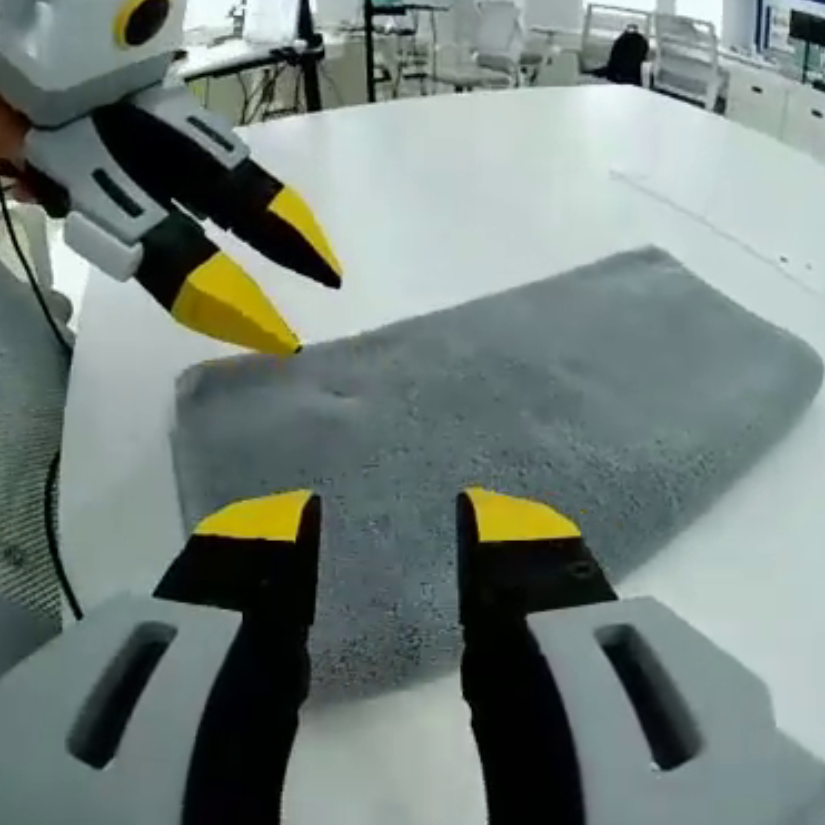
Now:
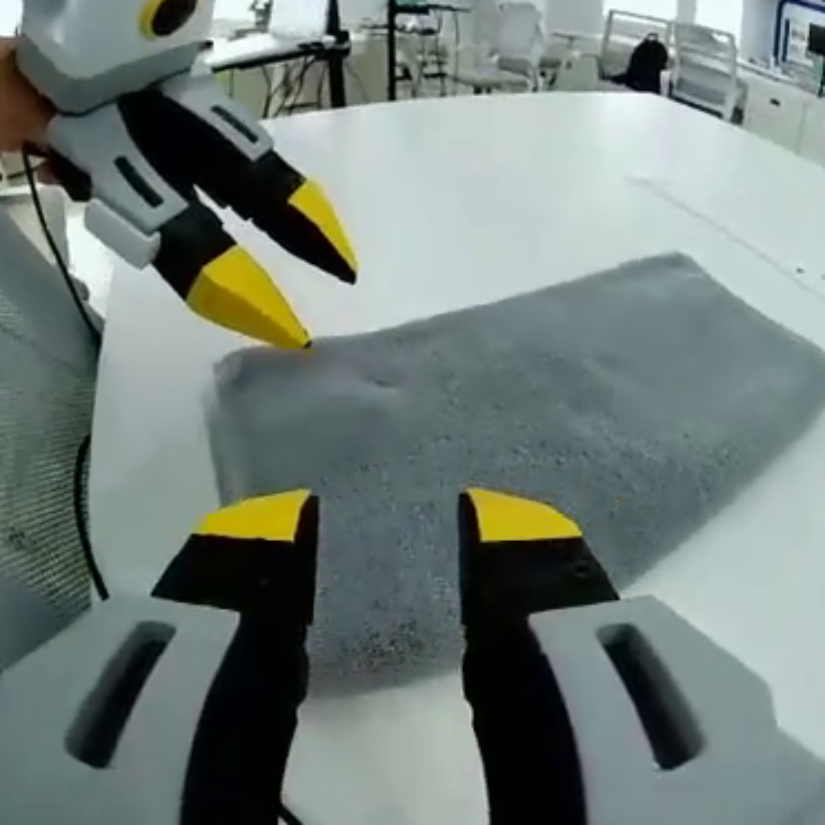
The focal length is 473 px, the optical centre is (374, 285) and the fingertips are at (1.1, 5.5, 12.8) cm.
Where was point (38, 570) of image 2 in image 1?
[19, 585]
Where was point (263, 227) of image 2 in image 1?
[243, 237]
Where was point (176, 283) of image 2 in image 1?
[160, 294]
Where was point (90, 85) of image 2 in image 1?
[64, 98]
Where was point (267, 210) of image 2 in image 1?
[247, 218]
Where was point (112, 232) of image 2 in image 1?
[92, 245]
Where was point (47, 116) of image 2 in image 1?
[22, 131]
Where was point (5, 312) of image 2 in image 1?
out of view
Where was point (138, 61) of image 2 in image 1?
[112, 72]
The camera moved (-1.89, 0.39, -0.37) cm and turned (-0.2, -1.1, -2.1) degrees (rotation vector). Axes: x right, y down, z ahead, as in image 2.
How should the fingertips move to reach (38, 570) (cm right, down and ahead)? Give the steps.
Match in image 1: (19, 585)
Lens distortion: too large to triangulate
Estimated depth ≈ 14.2 cm
Right of the camera ≈ -15.1 cm
Down from the camera ≈ 12.9 cm
From the fingertips = (right, down, depth) - fingertips = (-15.1, 12.9, 14.2) - (1.1, 5.5, 12.8) = (-16.2, 7.4, 1.4) cm
Would closing now pinch that exact spot? no
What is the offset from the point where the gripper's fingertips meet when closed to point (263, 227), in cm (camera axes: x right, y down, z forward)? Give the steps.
Match in image 1: (243, 237)
Lens distortion: too large to triangulate
Estimated depth ≈ 21.4 cm
Right of the camera = (x - centre x) × depth / focal length = (263 - 374) × 21.4 / 473 = -5.0 cm
Down from the camera = (y - centre y) × depth / focal length = (227 - 285) × 21.4 / 473 = -2.6 cm
From the fingertips = (right, down, depth) - fingertips = (-5.0, -2.6, 21.4) - (1.1, 5.5, 12.8) = (-6.1, -8.1, 8.6) cm
Would closing now pinch that exact spot? no
